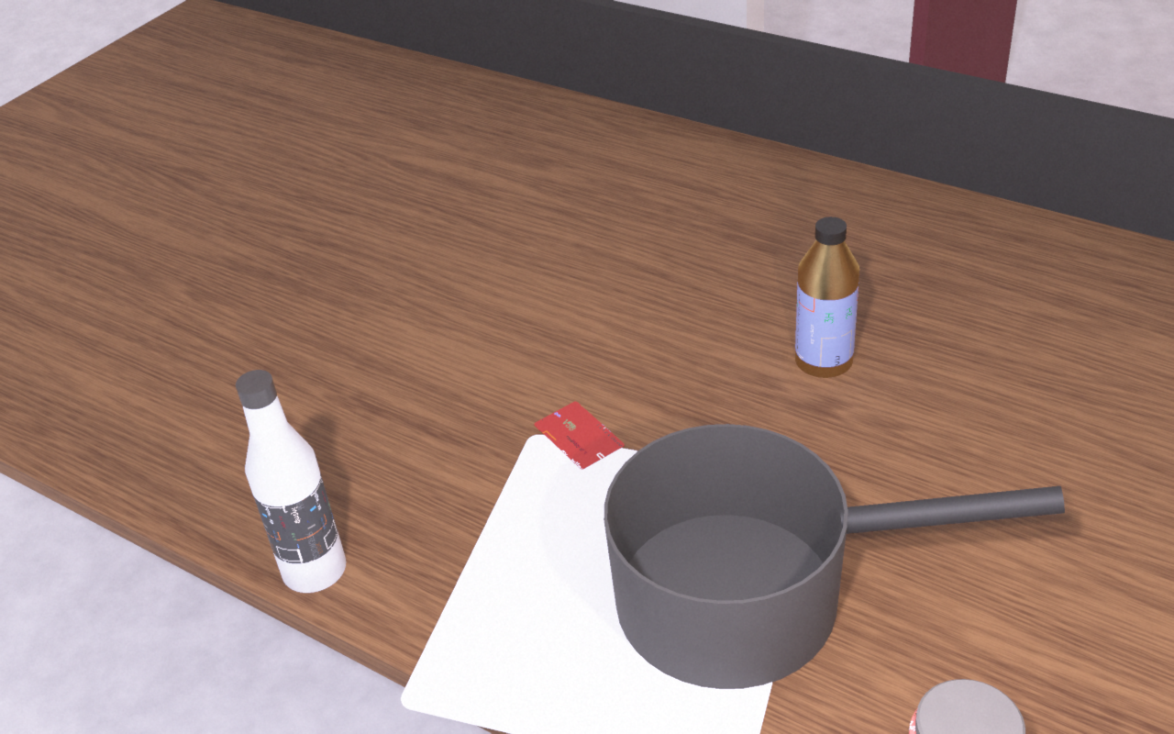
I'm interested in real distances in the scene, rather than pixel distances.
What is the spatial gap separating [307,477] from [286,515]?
40 millimetres

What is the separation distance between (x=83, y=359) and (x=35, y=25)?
109.48 inches

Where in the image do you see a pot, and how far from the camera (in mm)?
[747,545], 1201 mm

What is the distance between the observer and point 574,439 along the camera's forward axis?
132.8 centimetres

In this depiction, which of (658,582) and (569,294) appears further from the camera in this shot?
(569,294)

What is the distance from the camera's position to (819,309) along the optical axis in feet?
4.313

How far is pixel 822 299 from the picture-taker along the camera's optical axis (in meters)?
1.305

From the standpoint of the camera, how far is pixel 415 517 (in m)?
1.265

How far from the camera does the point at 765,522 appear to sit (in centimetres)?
122.0

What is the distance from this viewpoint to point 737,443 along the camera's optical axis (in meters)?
1.171

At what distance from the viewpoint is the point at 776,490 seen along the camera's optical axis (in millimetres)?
1188

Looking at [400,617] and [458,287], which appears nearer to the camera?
[400,617]

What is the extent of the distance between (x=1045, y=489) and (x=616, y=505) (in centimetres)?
34.9

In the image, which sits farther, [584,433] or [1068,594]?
[584,433]

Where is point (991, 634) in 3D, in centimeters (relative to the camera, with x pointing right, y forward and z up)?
(34.0, 111.3, -22.5)

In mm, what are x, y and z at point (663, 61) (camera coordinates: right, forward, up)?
(101, 1746, 404)

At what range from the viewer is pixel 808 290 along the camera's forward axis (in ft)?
4.292

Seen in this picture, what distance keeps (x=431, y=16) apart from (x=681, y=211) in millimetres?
565
